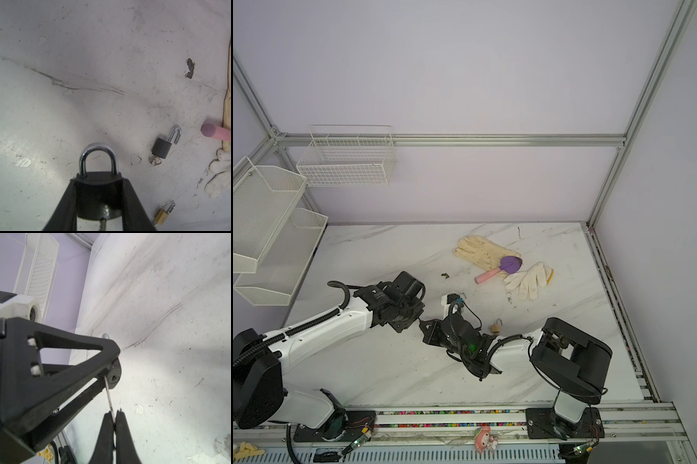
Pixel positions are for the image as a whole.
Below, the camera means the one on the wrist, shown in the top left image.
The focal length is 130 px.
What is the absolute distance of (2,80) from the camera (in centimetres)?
11.7

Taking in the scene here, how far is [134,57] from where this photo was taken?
0.592 feet

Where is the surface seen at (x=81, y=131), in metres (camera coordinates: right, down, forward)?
(-0.046, 0.020, 0.167)

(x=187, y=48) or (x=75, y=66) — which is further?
(x=187, y=48)

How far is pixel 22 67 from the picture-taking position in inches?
4.80

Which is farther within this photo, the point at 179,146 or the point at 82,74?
the point at 179,146

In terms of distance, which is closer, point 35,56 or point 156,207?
point 35,56

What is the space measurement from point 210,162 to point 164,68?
0.865ft

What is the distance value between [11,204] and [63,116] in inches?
4.65

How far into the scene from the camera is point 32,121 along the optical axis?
0.137 meters

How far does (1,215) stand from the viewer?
14.2cm

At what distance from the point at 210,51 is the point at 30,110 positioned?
11.75 inches

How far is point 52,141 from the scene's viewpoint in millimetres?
152

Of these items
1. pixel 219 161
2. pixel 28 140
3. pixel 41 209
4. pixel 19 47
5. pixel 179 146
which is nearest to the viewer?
pixel 19 47

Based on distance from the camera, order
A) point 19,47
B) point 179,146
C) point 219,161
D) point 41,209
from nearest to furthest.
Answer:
point 19,47
point 41,209
point 179,146
point 219,161

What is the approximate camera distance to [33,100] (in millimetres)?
133

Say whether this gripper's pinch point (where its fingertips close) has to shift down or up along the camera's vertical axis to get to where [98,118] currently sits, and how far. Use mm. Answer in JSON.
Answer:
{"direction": "up", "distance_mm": 46}

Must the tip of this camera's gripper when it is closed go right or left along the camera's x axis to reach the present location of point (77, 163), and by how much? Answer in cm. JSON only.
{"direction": "left", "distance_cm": 4.0}

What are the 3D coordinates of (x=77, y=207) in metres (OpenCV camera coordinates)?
(-0.025, 0.055, 0.081)

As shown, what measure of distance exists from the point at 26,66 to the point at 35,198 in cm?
15.2

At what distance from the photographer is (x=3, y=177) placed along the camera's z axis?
13.5 centimetres

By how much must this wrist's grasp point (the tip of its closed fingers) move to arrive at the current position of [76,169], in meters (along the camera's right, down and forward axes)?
(-0.043, 0.020, 0.082)

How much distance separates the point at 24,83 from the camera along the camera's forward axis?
0.126 metres

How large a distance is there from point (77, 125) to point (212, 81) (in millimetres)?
263

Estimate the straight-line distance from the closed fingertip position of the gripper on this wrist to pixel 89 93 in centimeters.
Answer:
10.4

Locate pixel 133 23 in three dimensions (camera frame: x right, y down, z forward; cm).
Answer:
(2.2, -11.0, 16.9)

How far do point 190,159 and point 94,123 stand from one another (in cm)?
23.4
